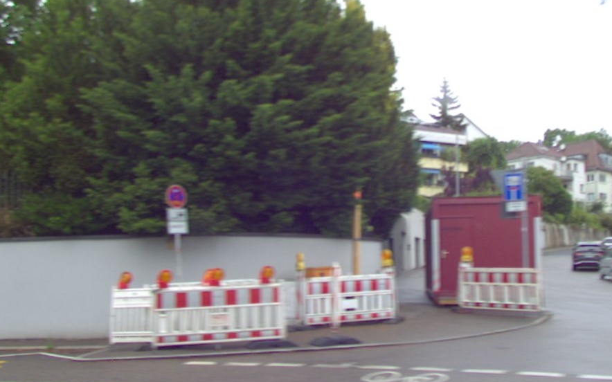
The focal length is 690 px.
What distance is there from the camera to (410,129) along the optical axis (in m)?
17.9

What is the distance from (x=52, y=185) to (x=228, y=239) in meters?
4.03

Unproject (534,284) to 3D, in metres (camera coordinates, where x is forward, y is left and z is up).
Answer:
(15.74, -5.30, -2.09)

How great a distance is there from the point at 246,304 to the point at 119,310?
14.2ft

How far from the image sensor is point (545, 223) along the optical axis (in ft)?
61.8

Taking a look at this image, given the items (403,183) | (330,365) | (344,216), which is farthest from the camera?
(403,183)

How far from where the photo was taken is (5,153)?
606 inches

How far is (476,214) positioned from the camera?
62.9ft

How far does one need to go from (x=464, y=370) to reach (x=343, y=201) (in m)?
7.33

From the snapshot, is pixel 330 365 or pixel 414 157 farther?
pixel 414 157

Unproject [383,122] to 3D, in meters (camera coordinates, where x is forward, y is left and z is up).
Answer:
(15.95, -1.77, 1.51)

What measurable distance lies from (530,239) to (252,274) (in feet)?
27.9

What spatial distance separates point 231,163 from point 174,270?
2.57 meters

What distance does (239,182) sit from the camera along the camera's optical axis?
47.6 feet

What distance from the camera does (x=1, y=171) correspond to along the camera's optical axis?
1551 centimetres

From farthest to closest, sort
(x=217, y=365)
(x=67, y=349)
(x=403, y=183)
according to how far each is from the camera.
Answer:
(x=403, y=183)
(x=67, y=349)
(x=217, y=365)

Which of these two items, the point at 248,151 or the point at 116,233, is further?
the point at 116,233

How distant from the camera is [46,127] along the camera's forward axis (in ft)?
48.5

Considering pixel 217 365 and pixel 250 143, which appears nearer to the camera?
pixel 217 365

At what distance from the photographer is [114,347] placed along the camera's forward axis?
42.8 ft

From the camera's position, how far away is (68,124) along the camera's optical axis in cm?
1483

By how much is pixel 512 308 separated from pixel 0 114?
12.2m

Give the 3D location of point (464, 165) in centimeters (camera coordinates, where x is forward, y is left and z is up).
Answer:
(7108, -1636, 247)
